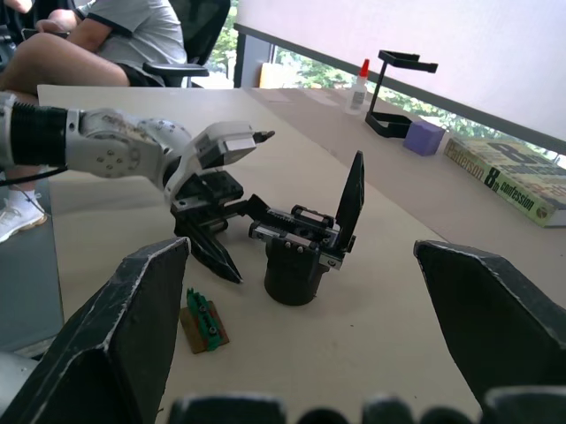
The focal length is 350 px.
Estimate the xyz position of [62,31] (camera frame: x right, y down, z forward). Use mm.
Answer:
(-802, -664, 1221)

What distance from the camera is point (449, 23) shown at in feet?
3.01

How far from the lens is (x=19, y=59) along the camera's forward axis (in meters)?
1.02

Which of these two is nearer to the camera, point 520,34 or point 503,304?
point 503,304

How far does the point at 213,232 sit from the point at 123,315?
0.28m

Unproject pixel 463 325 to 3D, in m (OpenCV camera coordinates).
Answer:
(0.041, 0.025, 0.081)

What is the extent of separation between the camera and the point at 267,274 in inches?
11.43

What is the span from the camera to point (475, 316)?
7.7 centimetres

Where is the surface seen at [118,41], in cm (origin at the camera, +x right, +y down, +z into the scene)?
(-60.5, -63.1, 122.9)

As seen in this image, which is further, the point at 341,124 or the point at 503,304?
the point at 341,124

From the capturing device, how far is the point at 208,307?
0.856ft

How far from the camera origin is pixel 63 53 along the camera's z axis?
1045mm

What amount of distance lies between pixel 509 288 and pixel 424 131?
0.63 m

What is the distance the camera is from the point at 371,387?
0.24 meters

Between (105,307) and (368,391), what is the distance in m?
0.22

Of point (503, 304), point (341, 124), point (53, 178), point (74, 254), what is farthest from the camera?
point (341, 124)

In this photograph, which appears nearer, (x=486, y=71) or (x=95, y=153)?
(x=95, y=153)

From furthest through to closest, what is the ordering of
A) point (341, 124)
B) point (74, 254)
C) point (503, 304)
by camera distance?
point (341, 124), point (74, 254), point (503, 304)

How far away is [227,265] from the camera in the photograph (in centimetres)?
29.8

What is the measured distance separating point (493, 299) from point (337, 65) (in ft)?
4.02

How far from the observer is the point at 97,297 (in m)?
0.07

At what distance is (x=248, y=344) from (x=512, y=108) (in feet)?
2.95

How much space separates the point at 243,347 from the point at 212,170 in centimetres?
16.4
